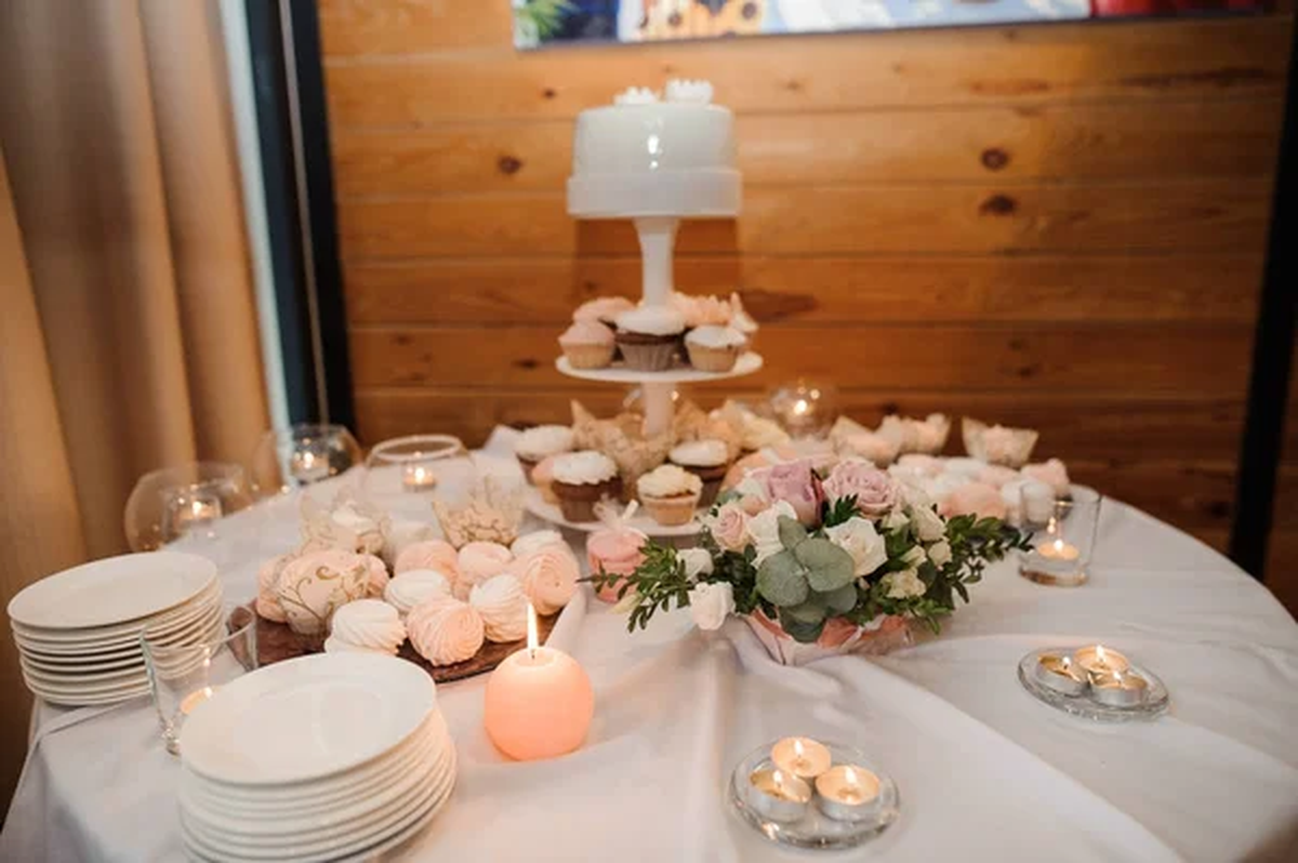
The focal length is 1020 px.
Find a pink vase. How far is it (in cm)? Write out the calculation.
Position in the image: (831, 639)
Edges: (760, 641), (911, 636)
Apparent span = sqrt((911 - 760)^2 + (641 - 636)^2) = 151 px
Physical span: about 13.4 cm
Depth = focal length * physical span / apparent span = 1020 * 13.4 / 151 = 90.5 cm
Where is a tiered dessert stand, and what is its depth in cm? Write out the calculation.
Position in the image: (654, 195)
Edges: (650, 533), (671, 83)
Apparent span = sqrt((671 - 650)^2 + (533 - 83)^2) = 450 px
Physical span: about 50.6 cm
Depth = focal length * physical span / apparent span = 1020 * 50.6 / 450 = 114.7 cm
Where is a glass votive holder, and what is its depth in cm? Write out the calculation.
Position in the image: (197, 667)
Edges: (156, 708), (252, 613)
Apparent span = sqrt((252 - 156)^2 + (708 - 613)^2) = 135 px
Physical span: about 10.5 cm
Depth = focal length * physical span / apparent span = 1020 * 10.5 / 135 = 79.3 cm
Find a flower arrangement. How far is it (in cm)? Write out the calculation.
Position in the image: (816, 554)
Edges: (591, 576), (1028, 537)
Apparent span = sqrt((1028 - 591)^2 + (576 - 537)^2) = 439 px
Physical span: about 36.9 cm
Depth = focal length * physical span / apparent span = 1020 * 36.9 / 439 = 85.7 cm
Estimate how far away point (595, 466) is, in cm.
114.6
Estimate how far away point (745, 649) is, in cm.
92.3
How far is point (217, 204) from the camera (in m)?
1.551
